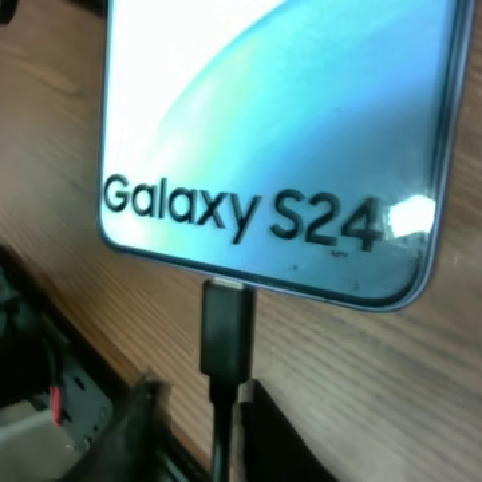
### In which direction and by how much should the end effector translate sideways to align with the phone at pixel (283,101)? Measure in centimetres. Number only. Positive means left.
-1.4

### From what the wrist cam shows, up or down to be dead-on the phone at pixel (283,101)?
up

